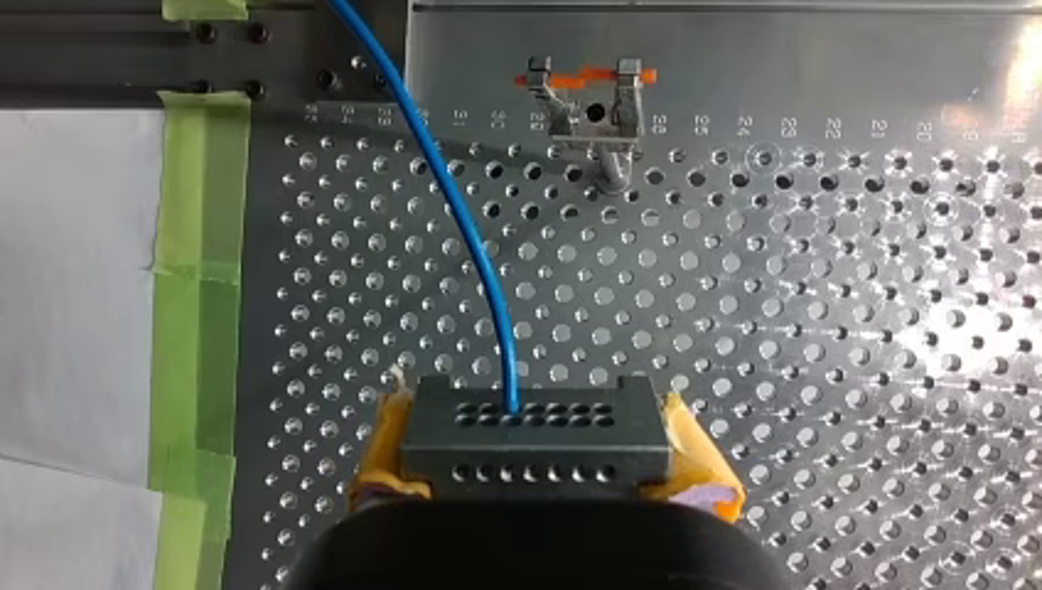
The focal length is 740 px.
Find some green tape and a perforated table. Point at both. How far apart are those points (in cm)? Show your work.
Green tape: pixel (197, 306), depth ≈ 40.3 cm
Perforated table: pixel (932, 247), depth ≈ 34.3 cm
Difference in the image plane ≈ 36.6 cm
Depth difference = 40.3 - 34.3 = 6.0 cm
Distance = √(difference in the image plane² + depth difference²) = √(36.6² + 6.0²) = 37.1 cm
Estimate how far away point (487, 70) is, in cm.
37.3
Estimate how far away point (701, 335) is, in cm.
36.0
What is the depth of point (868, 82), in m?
0.34
